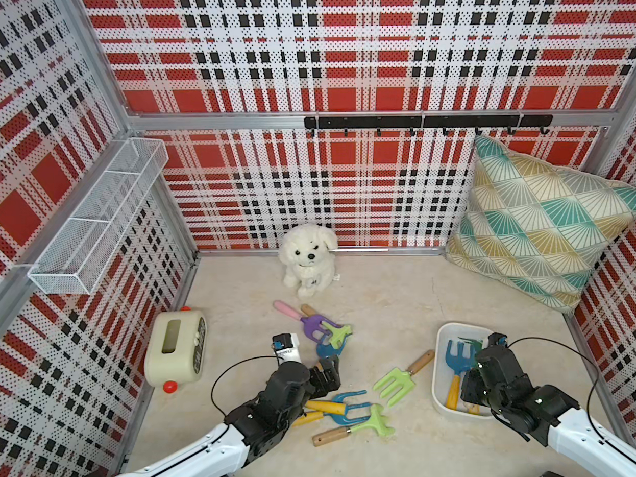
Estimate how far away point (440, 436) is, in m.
0.859
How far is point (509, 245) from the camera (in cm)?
99.3
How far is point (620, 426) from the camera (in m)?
0.922
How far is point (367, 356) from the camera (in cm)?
98.6
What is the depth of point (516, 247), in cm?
98.5
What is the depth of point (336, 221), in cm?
121.7
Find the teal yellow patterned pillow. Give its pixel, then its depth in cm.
(533, 229), 93.7 cm
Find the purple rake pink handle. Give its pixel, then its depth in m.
(315, 329), 1.028 m
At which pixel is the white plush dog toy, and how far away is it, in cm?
(306, 251), 99.0 cm
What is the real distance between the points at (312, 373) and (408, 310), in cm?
45.0
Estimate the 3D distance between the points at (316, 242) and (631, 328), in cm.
80.9
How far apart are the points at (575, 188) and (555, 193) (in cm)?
4.3
